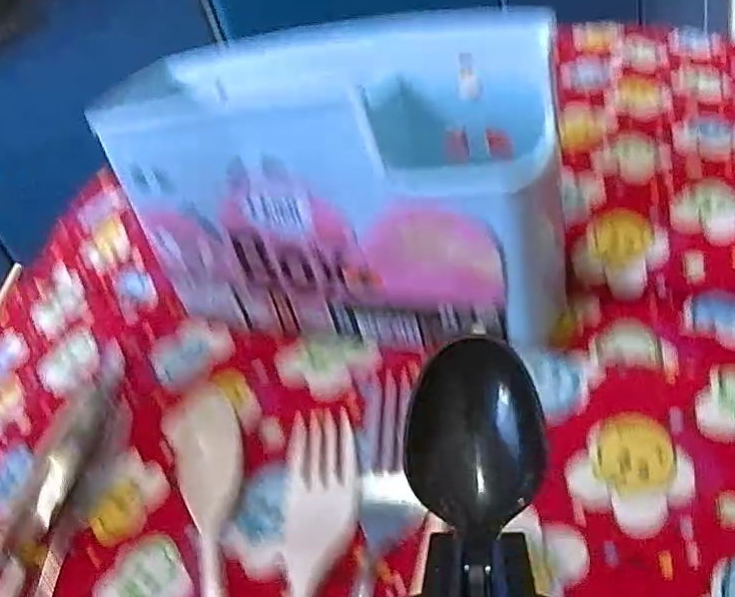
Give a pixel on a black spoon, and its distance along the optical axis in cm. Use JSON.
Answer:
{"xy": [479, 442], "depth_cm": 12.1}

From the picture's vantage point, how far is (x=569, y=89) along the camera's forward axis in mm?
361

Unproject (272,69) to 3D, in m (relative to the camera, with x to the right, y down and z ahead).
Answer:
(-0.045, -0.103, 0.261)

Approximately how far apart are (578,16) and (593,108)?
2.865 feet

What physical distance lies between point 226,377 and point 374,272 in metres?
0.080

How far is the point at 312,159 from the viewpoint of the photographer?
20.2 centimetres

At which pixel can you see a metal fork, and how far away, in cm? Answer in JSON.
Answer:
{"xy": [382, 502], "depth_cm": 19.1}

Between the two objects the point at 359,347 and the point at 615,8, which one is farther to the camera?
the point at 615,8

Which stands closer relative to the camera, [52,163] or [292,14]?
[52,163]

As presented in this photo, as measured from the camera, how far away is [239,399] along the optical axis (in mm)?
244

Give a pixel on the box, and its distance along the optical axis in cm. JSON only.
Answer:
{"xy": [309, 141], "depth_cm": 19.7}

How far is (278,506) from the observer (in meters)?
0.203

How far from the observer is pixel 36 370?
315 millimetres

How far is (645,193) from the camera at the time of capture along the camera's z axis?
0.267 meters

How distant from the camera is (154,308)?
0.318 metres

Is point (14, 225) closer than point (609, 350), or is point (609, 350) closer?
point (609, 350)

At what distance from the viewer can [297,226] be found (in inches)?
8.90

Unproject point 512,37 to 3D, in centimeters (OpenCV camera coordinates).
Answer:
(4.8, -9.7, 20.6)

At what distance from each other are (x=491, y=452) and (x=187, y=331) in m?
0.206

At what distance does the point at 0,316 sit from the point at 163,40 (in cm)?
48.0
